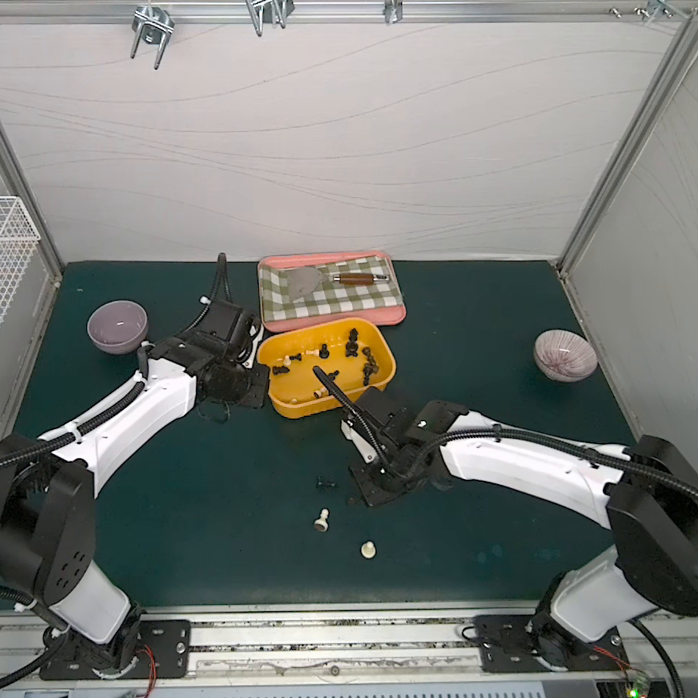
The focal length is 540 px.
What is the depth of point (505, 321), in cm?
115.1
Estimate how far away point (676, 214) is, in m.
0.934
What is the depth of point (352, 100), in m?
0.960
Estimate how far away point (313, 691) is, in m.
0.725
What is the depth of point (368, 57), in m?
0.902
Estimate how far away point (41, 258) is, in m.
1.211
